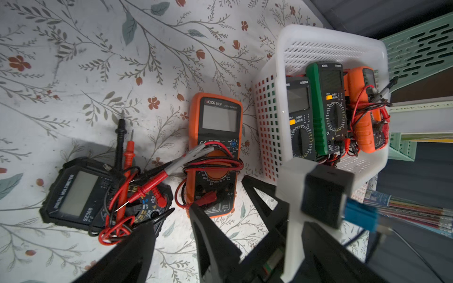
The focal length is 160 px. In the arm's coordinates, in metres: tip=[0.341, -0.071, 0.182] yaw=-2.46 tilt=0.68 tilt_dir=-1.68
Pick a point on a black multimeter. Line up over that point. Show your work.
Black multimeter: at (73, 196)
Going straight down, the gripper lands at: (171, 176)
Error right in the picture ≈ -0.103 m
Error up in the picture ≈ -0.003 m
Picture right, in the arm's axes = (cos(yaw), sin(yaw)) = (cos(-2.46), sin(-2.46)) = (-0.777, -0.630)
Picture up, in the arm's axes = (-sin(yaw), cos(yaw)) = (0.630, -0.777)
Move = error right * picture right + error up * picture up = -0.103 * (-0.777, -0.630) + (-0.003) * (0.630, -0.777) = (0.078, 0.067) m
Target = tip + move = (0.341, -0.071) + (0.078, 0.067) = (0.419, -0.004) m
Distance to move = sqrt(0.078^2 + 0.067^2) = 0.103 m
Lined up before moving (within 0.02 m)? 0.103 >= 0.02, so no
